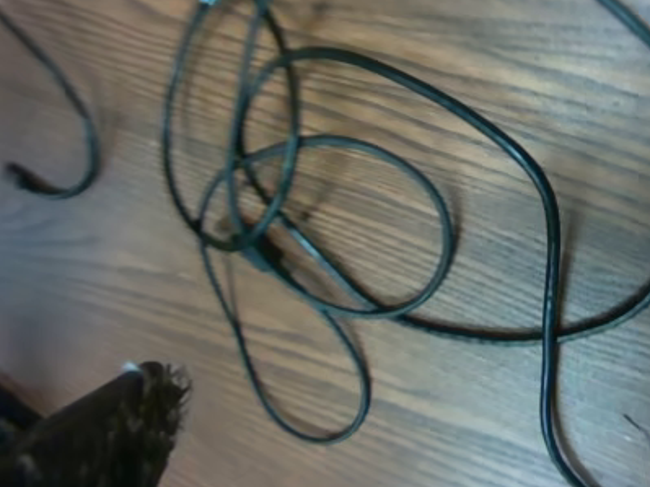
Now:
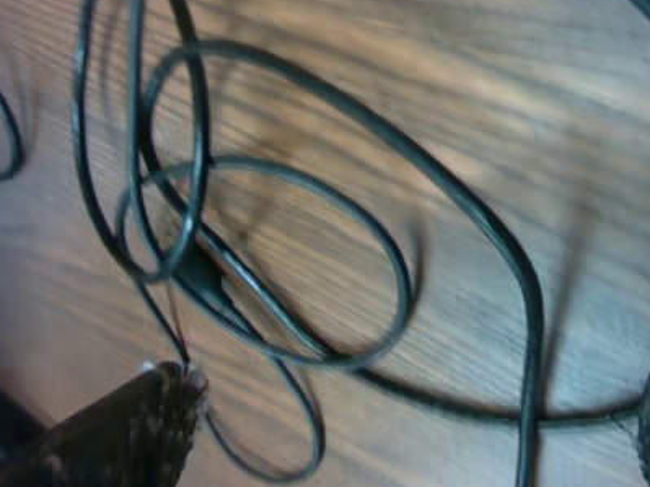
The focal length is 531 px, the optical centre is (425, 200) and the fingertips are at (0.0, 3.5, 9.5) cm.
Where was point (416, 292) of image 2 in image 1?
[455, 240]
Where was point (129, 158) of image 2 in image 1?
[229, 142]
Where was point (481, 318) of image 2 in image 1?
[507, 254]
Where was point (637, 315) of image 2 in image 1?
[625, 232]
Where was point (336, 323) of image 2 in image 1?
[385, 279]
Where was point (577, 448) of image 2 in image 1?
[587, 351]
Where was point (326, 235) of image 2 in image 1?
[380, 204]
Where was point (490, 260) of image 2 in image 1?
[515, 207]
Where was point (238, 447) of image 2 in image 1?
[288, 416]
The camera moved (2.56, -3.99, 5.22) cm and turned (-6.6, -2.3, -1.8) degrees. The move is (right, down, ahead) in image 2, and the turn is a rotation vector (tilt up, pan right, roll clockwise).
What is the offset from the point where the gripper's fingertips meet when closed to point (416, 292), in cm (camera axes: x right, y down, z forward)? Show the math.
Same point in image 1: (455, 240)
Lens distortion: small
Without the rotation = (455, 240) rotated by (6.6, 2.3, 1.8) degrees = (476, 180)
Parallax in y = 180 − 292 = -112 px
Pixels from centre = 180 − 200 = -20 px
Depth = (focal length × move down − pixels from centre × move ahead) / parallax = (531 × (-3.99) − (-20) × 5.22) / (-112) = (-2118.69 − (-104.4)) / (-112) = -2014.29 / (-112) = 18.0 cm
Right of the camera = (x − centre x) × depth / focal length = (416 − 425) × 18.0 / 531 = -0.3 cm
Down from the camera = (y − centre y) × depth / focal length = (292 − 200) × 18.0 / 531 = 3.1 cm
Offset = (right, down, depth) − fingertips = (-0.3, 3.1, 18.0) − (0.0, 3.5, 9.5) = (-0.3, -0.4, 8.5) cm
Would closing now pinch that exact spot? no
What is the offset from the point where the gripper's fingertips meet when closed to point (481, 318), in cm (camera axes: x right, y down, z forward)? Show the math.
Same point in image 1: (507, 254)
Lens distortion: small
Without the rotation = (507, 254) rotated by (6.6, 2.3, 1.8) degrees = (528, 196)
Parallax in y = 196 − 318 = -122 px
Pixels from centre = 196 − 200 = -4 px
Depth = (focal length × move down − pixels from centre × move ahead) / parallax = (531 × (-3.99) − (-4) × 5.22) / (-122) = (-2118.69 − (-20.88)) / (-122) = -2097.81 / (-122) = 17.2 cm
Right of the camera = (x − centre x) × depth / focal length = (481 − 425) × 17.2 / 531 = 1.8 cm
Down from the camera = (y − centre y) × depth / focal length = (318 − 200) × 17.2 / 531 = 3.8 cm
Offset = (right, down, depth) − fingertips = (1.8, 3.8, 17.2) − (0.0, 3.5, 9.5) = (1.8, 0.3, 7.7) cm
Would closing now pinch that exact spot? no
